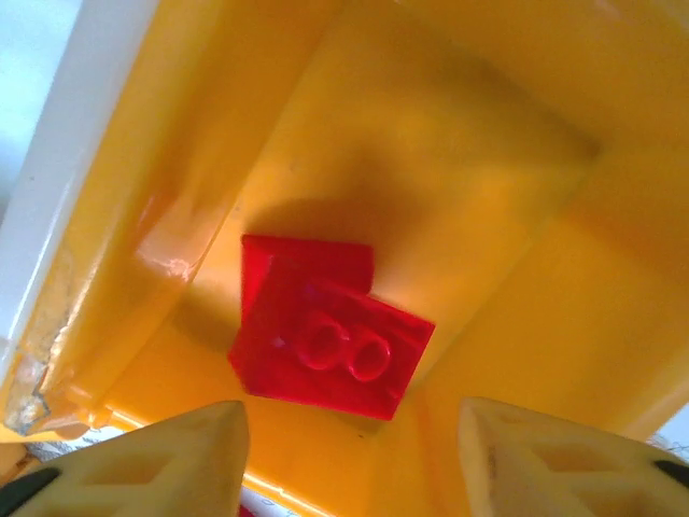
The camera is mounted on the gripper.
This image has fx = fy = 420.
what depth is point <201, 466> at
[a] 2.6 inches [b] 12.2 inches [c] 5.7 inches

a

what depth is point <366, 92> at
[a] 3.2 inches [b] 5.4 inches [c] 1.1 inches [d] 1.8 inches

b

what depth is point <487, 344> at
[a] 3.1 inches [b] 5.8 inches

b

what depth is point <124, 27> at
[a] 1.0 inches [b] 2.6 inches [c] 1.6 inches [d] 0.7 inches

b

what depth is point <408, 429> at
[a] 6.4 inches [b] 10.7 inches [c] 17.8 inches

a

what depth is point <649, 402> at
[a] 3.4 inches [b] 2.3 inches

a

Depth to point <212, 222>, please.
[a] 2.4 inches [b] 3.6 inches [c] 5.4 inches

c

